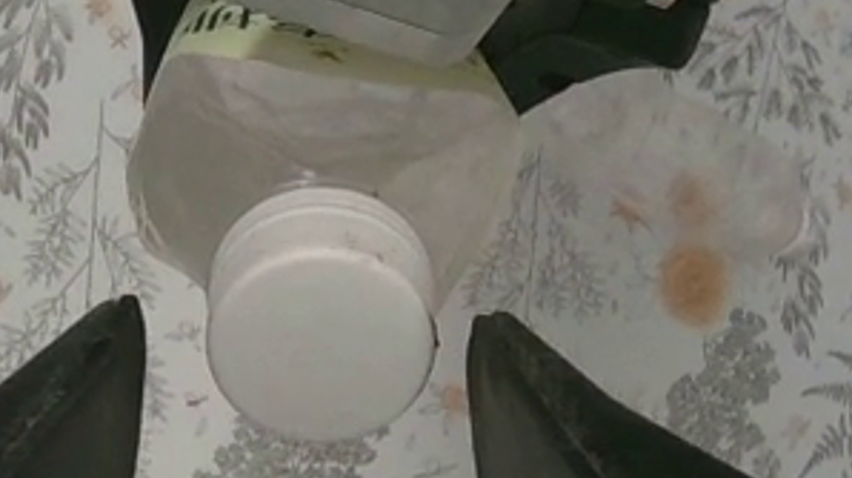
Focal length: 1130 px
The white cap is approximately 28 millimeters in width.
